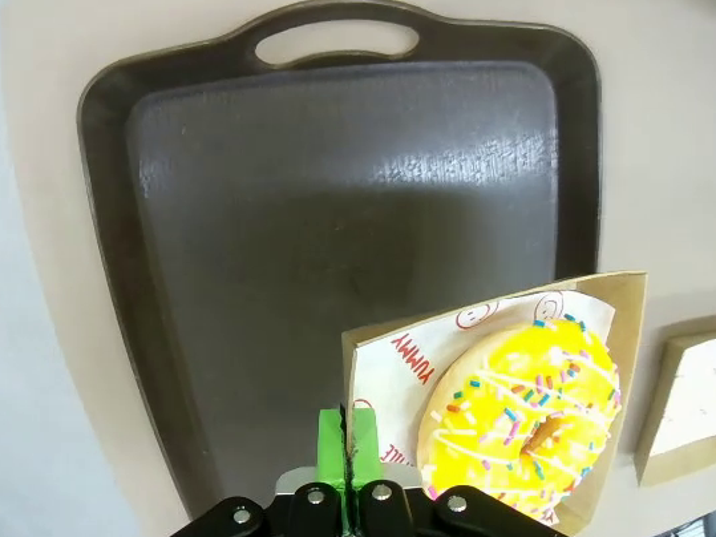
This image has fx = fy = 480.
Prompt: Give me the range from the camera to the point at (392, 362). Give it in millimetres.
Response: 149 mm

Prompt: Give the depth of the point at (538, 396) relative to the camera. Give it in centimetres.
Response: 15.7 cm

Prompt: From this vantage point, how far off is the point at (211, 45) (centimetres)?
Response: 21.9 cm

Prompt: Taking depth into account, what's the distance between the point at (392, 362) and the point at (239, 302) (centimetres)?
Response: 16.2 cm

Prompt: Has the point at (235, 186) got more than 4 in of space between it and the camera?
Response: yep

